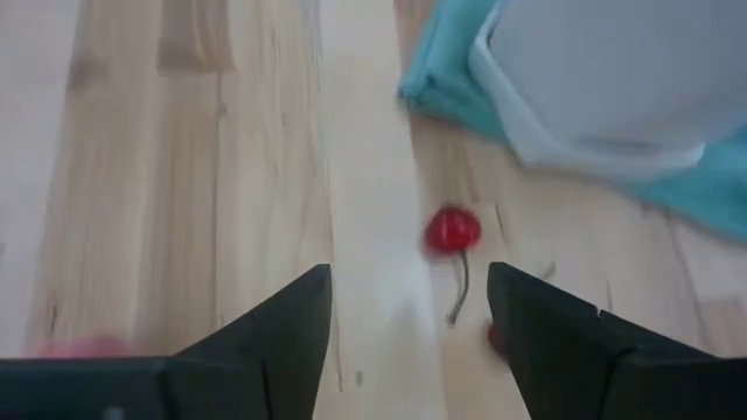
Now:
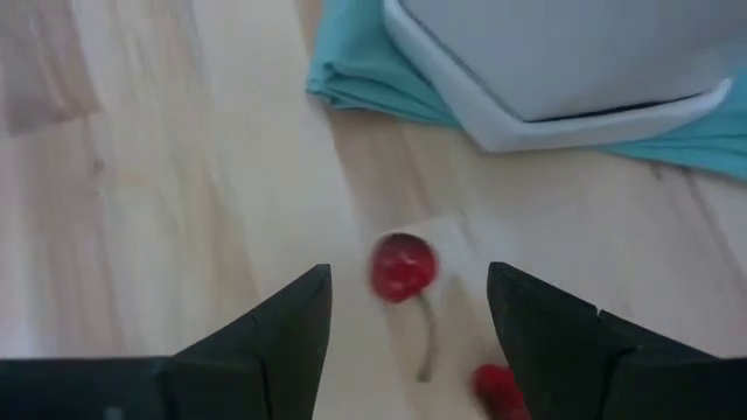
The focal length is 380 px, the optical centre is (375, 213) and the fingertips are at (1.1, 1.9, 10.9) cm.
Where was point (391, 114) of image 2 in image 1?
[459, 125]
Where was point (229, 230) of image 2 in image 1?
[318, 184]
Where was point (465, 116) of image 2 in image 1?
[516, 134]
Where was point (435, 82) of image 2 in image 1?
[497, 105]
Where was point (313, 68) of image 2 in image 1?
[407, 79]
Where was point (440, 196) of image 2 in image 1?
[485, 190]
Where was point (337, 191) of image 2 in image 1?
[408, 172]
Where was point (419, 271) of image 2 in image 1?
[465, 234]
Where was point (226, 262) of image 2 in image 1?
[312, 207]
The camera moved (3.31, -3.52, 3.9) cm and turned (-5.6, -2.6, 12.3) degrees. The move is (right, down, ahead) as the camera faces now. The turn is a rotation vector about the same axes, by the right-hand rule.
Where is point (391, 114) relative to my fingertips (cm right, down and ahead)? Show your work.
In image 1: (459, 125)
Lens distortion: small
Corrected for the turn = (459, 125) rotated by (5.6, 2.6, -12.3) degrees = (454, 65)
Shift in x = 454 - 391 = 63 px
Pixels from centre = 454 - 375 = 79 px
Depth = (focal length * move right - pixels from centre * move ahead) / shift = (380 * 3.31 - 79 * 3.9) / 63 = (1257.8 - 308.1) / 63 = 949.7 / 63 = 15.1 cm
Right of the camera = (x - centre x) * depth / focal length = (391 - 375) * 15.1 / 380 = 0.6 cm
Down from the camera = (y - centre y) * depth / focal length = (114 - 213) * 15.1 / 380 = -3.9 cm
From the fingertips = (right, down, depth) - fingertips = (0.6, -3.9, 15.1) - (1.1, 1.9, 10.9) = (-0.5, -5.8, 4.2) cm
Between the fingers? no
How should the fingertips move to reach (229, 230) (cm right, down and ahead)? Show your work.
In image 1: (318, 184)
Lens distortion: small
Corrected for the turn = (318, 184) rotated by (5.6, 2.6, -12.3) degrees = (326, 158)
Shift in x = 326 - 229 = 97 px
Pixels from centre = 326 - 375 = -49 px
Depth = (focal length * move right - pixels from centre * move ahead) / shift = (380 * 3.31 - (-49) * 3.9) / 97 = (1257.8 - (-191.1)) / 97 = 1448.9 / 97 = 14.9 cm
Right of the camera = (x - centre x) * depth / focal length = (229 - 375) * 14.9 / 380 = -5.7 cm
Down from the camera = (y - centre y) * depth / focal length = (230 - 213) * 14.9 / 380 = 0.7 cm
From the fingertips = (right, down, depth) - fingertips = (-5.7, 0.7, 14.9) - (1.1, 1.9, 10.9) = (-6.8, -1.2, 4.0) cm
Between the fingers? no
